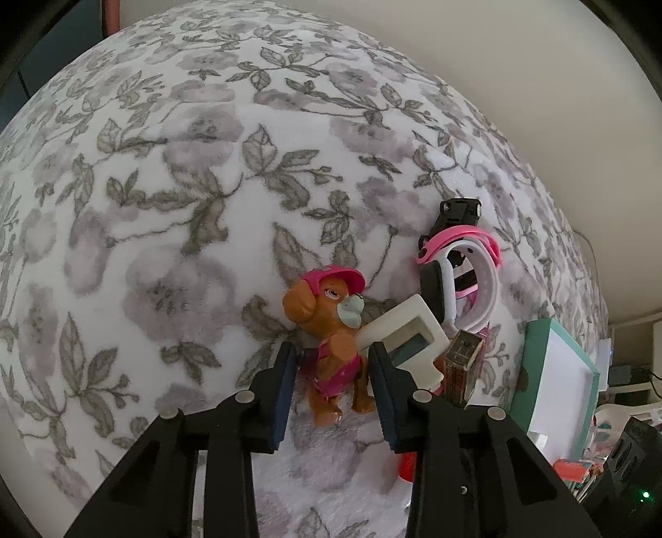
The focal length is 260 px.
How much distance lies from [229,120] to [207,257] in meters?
0.110

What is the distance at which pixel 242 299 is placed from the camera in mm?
137

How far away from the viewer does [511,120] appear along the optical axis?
0.936 feet

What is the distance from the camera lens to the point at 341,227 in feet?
0.544

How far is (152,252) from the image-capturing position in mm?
126

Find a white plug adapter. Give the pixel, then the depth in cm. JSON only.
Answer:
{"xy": [409, 335], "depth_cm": 12.3}

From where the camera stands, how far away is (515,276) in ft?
0.668

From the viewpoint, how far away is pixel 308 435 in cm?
13.0

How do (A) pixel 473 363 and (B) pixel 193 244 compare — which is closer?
(A) pixel 473 363

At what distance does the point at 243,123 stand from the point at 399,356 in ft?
0.624

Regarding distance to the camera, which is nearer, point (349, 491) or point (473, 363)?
point (473, 363)

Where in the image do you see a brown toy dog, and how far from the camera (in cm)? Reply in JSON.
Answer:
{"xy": [331, 343], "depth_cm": 10.3}

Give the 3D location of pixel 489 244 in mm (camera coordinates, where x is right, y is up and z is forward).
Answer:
(112, 28, 152)

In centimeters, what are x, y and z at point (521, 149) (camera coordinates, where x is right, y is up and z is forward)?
(34.4, 24.3, 30.9)

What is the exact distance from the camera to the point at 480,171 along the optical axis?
0.234m

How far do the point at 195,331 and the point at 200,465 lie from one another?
8.1cm

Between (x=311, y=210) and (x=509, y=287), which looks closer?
(x=311, y=210)

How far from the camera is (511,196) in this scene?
0.246m

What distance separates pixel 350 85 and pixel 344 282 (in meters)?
0.229
